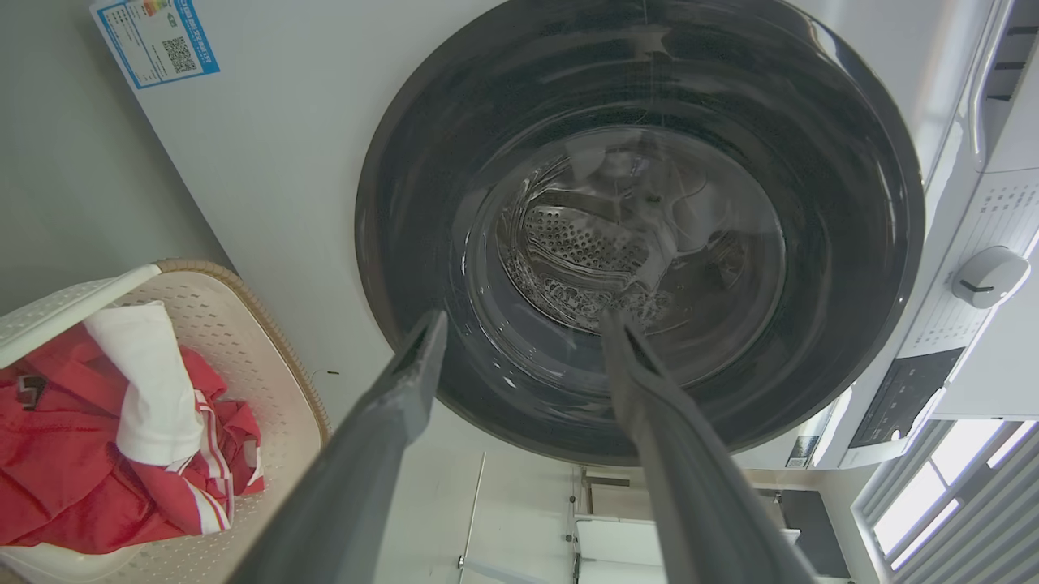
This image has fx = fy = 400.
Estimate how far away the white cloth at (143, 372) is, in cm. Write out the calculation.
Physical span ≈ 13.8 cm
Edge pixels: (126, 306), (168, 465)
Apparent span = √((168 - 126)² + (465 - 306)²) = 164 px
Depth = focal length · physical span / apparent span = 400 · 13.8 / 164 = 33.7 cm
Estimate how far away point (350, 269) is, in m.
0.434
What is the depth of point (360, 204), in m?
0.357
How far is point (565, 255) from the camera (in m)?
0.424
